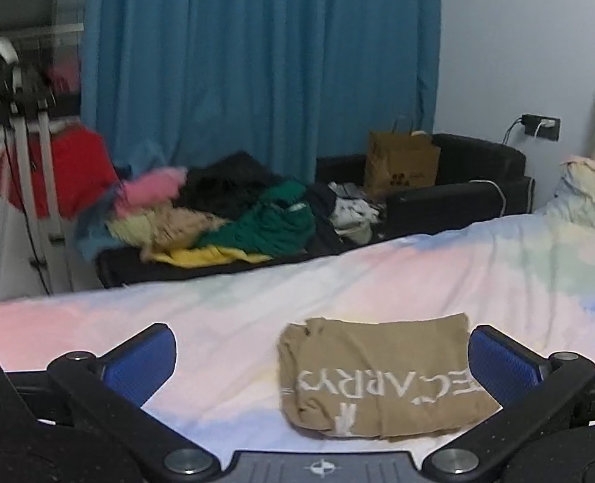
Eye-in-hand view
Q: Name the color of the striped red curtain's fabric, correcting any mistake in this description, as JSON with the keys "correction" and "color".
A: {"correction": "The curtain is not red or striped; it is plain blue.", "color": "blue"}
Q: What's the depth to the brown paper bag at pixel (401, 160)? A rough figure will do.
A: approximately 183 centimeters
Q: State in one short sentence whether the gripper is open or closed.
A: The gripper is open, with its two fingers wide apart.
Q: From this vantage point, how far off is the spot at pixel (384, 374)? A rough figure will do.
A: approximately 53 centimeters
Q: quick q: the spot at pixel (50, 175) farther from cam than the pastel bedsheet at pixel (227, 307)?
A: yes
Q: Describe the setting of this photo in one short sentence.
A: It is a bedroom with a bed in front and a pile of clothes on dark furniture behind it.
